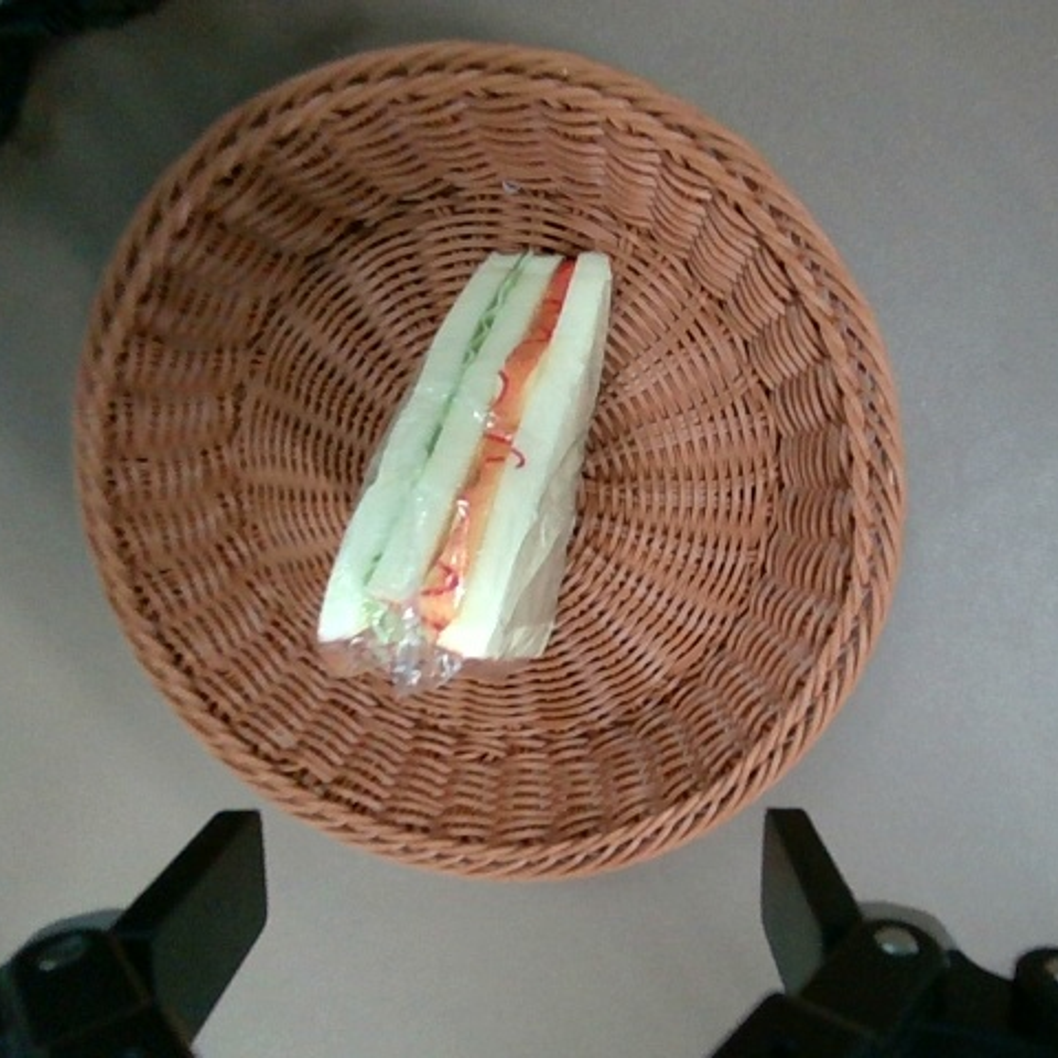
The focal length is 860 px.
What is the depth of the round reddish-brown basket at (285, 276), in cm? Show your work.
Physical span ≈ 28.9 cm
Opposite edges: (77, 434), (902, 486)
Span in the image = √((902 - 77)² + (486 - 434)²) = 827 px
Depth = focal length × physical span / span in the image = 860 × 28.9 / 827 = 30.1 cm
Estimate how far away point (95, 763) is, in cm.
41.1
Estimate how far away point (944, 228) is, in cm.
30.5
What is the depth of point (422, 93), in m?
0.263
